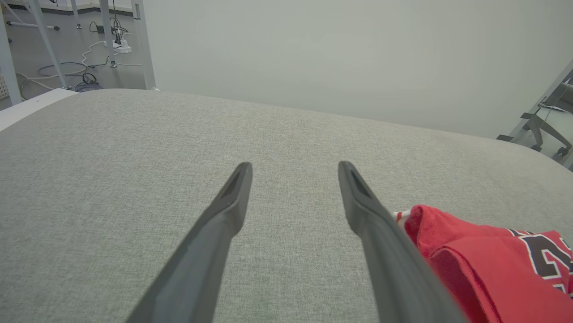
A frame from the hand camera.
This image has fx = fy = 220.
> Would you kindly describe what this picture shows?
Two dark gripper fingers reach over a grey textured surface with a crumpled red cloth item at the right, while cables and a pale wall or panel are visible in the background.
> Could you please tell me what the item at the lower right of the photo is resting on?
A grey, textured surface
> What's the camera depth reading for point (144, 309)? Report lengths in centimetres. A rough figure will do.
Close to 5 cm.
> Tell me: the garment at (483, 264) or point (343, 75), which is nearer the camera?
Going with the garment at (483, 264).
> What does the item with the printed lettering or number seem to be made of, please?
Fabric
